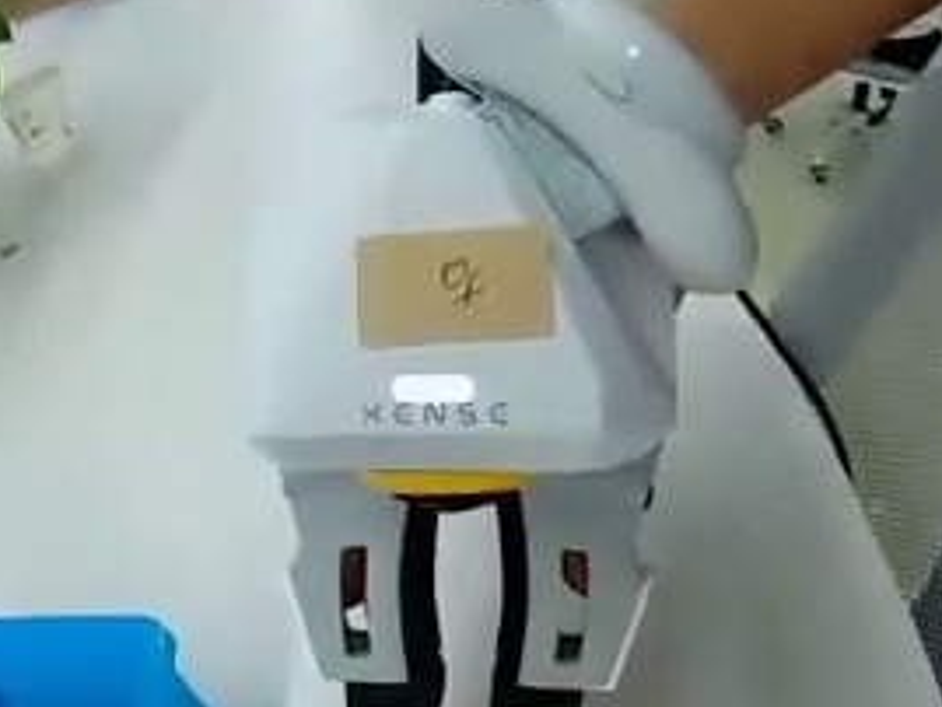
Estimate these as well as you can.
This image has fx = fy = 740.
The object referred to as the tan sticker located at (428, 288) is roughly 1 inch long.
